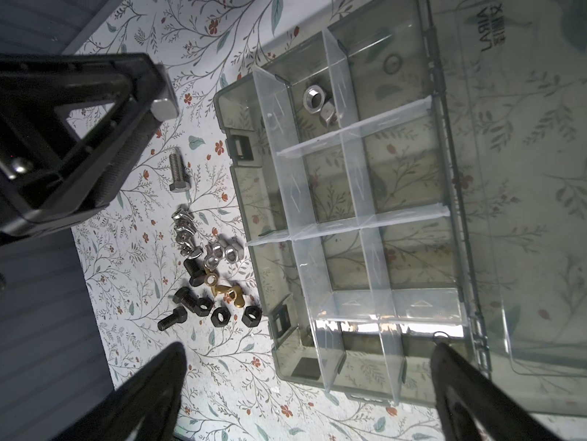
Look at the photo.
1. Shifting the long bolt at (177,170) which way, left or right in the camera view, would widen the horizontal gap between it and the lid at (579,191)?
left
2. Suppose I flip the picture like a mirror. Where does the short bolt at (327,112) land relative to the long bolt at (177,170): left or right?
left
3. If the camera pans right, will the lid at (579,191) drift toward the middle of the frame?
yes
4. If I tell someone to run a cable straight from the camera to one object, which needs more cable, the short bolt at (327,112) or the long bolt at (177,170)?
the long bolt
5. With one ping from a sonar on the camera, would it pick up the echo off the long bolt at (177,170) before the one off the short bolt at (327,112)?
no
